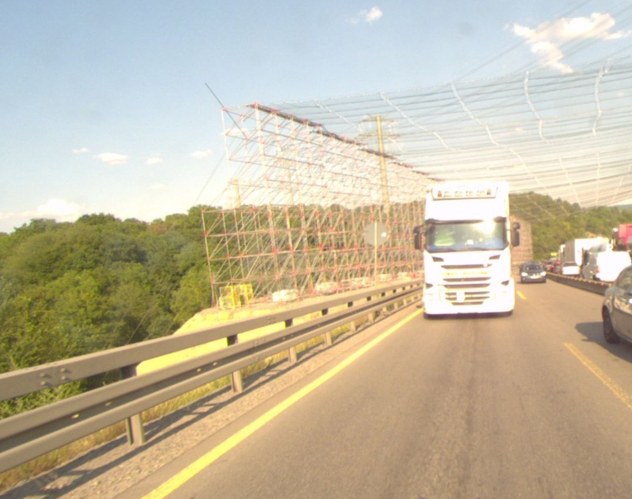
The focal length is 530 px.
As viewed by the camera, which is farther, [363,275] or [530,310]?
[363,275]

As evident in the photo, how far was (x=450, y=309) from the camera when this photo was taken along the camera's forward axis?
44.7 feet

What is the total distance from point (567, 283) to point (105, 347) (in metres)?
62.2

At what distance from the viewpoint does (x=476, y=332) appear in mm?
11786

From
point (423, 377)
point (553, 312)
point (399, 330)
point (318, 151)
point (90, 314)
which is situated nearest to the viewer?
point (423, 377)

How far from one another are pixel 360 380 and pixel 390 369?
79 cm

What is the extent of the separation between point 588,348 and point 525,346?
124cm

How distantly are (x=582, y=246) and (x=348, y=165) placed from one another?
2720cm

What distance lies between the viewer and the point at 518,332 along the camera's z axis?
11308mm

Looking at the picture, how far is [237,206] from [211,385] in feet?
138

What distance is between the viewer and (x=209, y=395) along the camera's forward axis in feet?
20.0

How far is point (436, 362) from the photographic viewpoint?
28.8ft

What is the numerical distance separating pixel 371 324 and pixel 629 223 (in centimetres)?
2540

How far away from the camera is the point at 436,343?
1086cm

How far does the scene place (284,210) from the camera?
157 ft

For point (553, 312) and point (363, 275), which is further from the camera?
point (363, 275)

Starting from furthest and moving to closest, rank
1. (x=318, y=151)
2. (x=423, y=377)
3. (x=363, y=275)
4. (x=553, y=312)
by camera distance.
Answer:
(x=363, y=275) → (x=318, y=151) → (x=553, y=312) → (x=423, y=377)

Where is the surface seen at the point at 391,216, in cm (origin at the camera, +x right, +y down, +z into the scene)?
(1013, -423, 6852)

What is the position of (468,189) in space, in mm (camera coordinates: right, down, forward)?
(4847, -1914, 16323)

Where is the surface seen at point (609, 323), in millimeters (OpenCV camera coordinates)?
(4955, 1250, 8083)

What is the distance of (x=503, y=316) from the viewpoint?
1491cm

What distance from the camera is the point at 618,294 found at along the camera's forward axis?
767cm

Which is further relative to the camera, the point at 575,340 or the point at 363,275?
the point at 363,275
